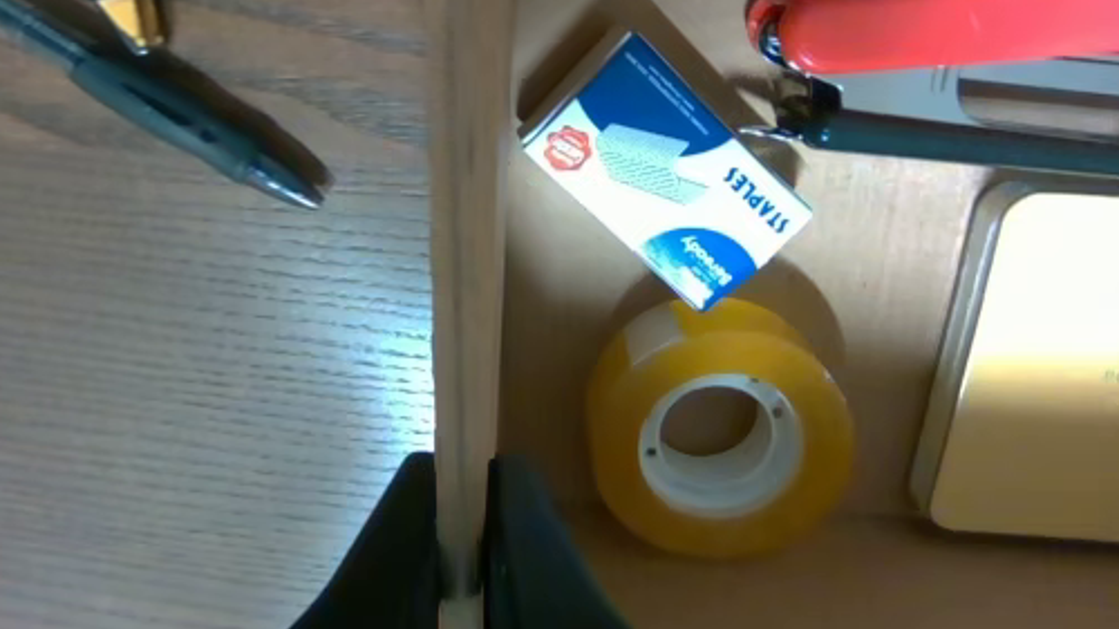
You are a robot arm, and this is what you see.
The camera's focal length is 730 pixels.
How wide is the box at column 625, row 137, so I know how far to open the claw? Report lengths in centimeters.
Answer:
2.7 centimetres
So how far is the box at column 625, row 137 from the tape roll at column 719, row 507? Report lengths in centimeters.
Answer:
8.5 centimetres
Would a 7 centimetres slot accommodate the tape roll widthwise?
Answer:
yes
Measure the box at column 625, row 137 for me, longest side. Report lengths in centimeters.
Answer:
5.2 centimetres
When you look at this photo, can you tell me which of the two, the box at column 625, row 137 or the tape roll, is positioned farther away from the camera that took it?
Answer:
the tape roll
